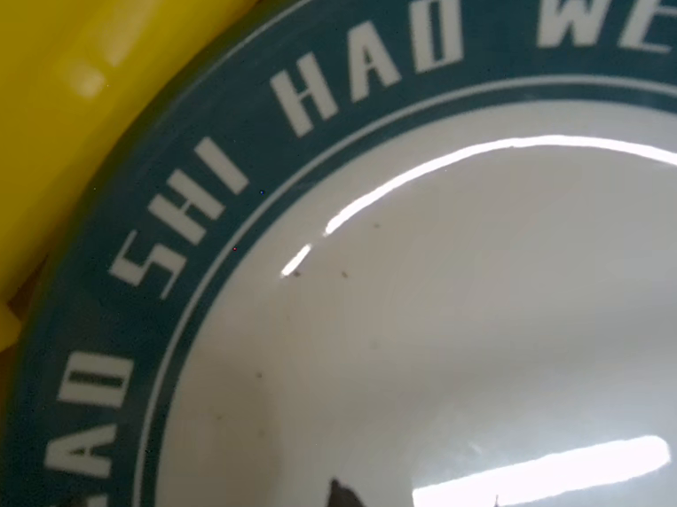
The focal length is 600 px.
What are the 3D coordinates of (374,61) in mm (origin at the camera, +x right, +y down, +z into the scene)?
(6, -32, 108)

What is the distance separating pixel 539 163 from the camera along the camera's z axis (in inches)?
4.80

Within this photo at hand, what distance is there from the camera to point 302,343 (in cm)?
12.5

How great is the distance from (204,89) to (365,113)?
3.1cm

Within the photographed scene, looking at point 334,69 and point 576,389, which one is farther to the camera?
point 576,389

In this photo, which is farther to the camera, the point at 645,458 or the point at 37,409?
the point at 645,458

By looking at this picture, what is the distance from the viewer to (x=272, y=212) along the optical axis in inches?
4.61

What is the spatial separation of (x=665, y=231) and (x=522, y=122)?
0.030 m

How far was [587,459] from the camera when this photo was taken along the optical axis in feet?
0.429

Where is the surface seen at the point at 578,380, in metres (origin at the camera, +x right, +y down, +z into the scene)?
(0.043, 0.021, 0.129)

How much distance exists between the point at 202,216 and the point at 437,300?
49mm

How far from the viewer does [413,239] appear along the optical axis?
123 mm

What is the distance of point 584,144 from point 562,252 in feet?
0.063

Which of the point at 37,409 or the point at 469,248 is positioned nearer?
the point at 37,409

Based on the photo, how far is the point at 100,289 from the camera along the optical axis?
0.344ft

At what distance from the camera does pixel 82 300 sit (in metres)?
0.103

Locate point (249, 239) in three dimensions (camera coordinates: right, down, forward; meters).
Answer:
(-0.018, -0.003, 0.118)

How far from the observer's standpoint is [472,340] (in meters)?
0.127

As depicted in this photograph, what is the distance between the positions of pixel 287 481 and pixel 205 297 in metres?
0.039

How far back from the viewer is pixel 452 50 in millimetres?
110
